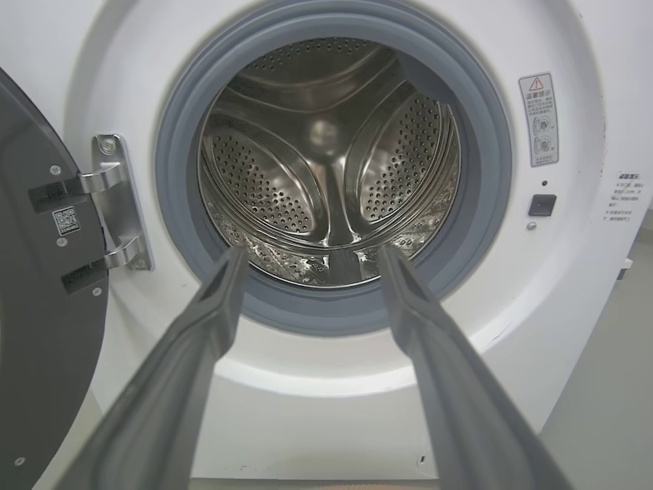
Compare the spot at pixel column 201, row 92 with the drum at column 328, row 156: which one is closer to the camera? The spot at pixel column 201, row 92
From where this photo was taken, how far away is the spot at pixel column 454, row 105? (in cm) About 31.9 cm
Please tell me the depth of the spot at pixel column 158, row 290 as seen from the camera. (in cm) About 38.1 cm
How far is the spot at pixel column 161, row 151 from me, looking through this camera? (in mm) About 306 mm
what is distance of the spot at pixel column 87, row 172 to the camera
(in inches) About 11.9 in
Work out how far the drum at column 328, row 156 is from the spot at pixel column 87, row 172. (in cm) About 47.3 cm
